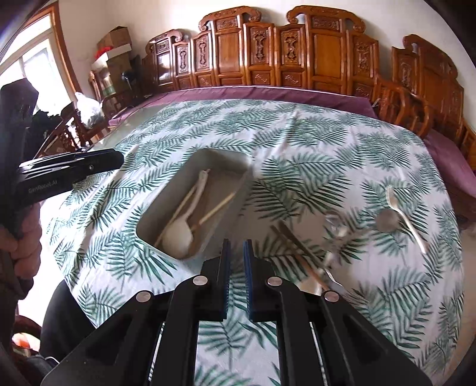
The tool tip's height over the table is 120 mm.
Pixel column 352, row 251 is 0 mm above the table.
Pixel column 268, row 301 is 158 mm above the table.
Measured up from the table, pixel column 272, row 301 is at 157 mm.
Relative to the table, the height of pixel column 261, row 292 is 156 mm.
